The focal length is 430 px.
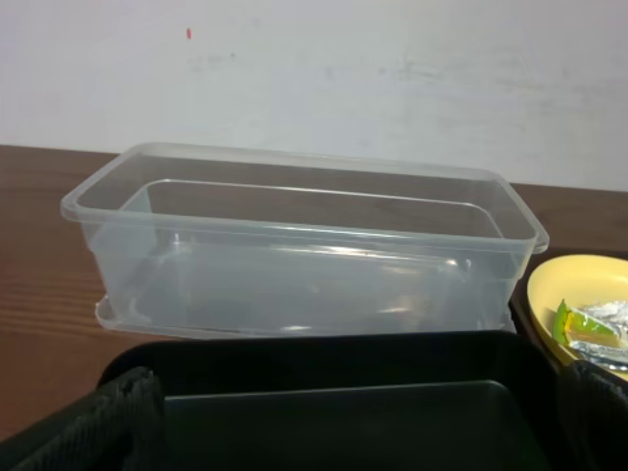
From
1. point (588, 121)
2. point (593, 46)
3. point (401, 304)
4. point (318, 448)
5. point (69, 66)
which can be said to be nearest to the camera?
point (318, 448)

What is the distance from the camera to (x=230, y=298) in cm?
31.4

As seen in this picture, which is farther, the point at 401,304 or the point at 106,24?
the point at 106,24

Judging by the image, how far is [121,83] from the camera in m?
0.572

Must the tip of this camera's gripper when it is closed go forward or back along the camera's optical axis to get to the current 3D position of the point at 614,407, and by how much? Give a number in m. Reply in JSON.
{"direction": "back", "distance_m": 0.024}

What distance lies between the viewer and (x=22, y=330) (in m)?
0.337

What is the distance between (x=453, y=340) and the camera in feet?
0.923

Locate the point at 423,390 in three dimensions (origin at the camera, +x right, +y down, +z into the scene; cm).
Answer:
(7.6, 10.7, 28.7)

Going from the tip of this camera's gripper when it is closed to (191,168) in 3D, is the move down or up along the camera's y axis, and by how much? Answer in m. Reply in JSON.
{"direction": "up", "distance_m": 0.094}

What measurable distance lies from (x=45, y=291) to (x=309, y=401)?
248 mm

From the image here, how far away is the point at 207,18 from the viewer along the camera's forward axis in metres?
0.520

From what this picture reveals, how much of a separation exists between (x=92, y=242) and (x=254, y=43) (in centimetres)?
34.2

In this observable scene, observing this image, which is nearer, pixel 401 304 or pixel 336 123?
pixel 401 304

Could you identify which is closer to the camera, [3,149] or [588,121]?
[588,121]

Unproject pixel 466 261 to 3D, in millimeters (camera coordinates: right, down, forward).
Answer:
(99, 17, 269)

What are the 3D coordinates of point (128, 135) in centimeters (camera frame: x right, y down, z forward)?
(-25.2, -13.7, 60.8)

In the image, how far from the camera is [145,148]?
0.378 meters

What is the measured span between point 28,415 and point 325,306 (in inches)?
7.67

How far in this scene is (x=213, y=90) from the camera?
1.848 feet

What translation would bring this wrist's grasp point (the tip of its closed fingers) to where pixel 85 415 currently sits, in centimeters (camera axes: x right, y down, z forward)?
(-4.6, -0.4, -2.1)

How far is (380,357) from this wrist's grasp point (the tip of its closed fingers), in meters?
0.198

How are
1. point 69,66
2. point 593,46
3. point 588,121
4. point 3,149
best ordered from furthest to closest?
point 3,149
point 69,66
point 588,121
point 593,46

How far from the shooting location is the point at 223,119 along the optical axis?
0.581 m

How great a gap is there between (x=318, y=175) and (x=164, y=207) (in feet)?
0.467

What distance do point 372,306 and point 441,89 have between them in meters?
0.350

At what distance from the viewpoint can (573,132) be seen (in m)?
0.544

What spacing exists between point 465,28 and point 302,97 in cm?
21.6
